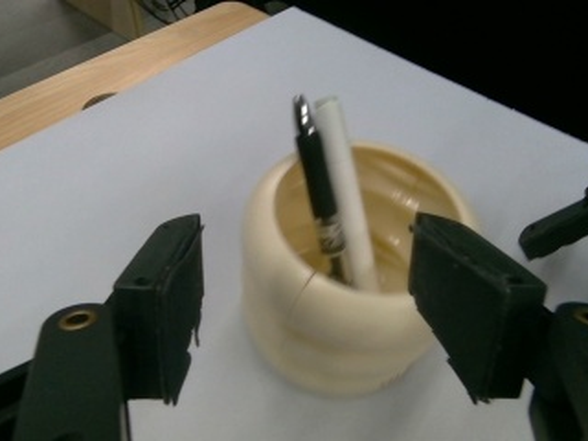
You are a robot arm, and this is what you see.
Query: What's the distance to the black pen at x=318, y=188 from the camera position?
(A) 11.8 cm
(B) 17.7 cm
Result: (B) 17.7 cm
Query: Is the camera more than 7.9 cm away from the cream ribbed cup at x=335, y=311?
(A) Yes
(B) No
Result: (A) Yes
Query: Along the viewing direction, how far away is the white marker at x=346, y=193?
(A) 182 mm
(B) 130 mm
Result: (A) 182 mm
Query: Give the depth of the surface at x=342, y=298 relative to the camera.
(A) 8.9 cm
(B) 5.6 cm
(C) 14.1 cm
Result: (C) 14.1 cm
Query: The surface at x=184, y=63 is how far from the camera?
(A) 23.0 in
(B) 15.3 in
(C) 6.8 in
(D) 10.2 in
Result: (B) 15.3 in
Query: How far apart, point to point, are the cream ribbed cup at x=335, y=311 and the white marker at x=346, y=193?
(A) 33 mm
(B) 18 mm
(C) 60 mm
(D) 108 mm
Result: (C) 60 mm
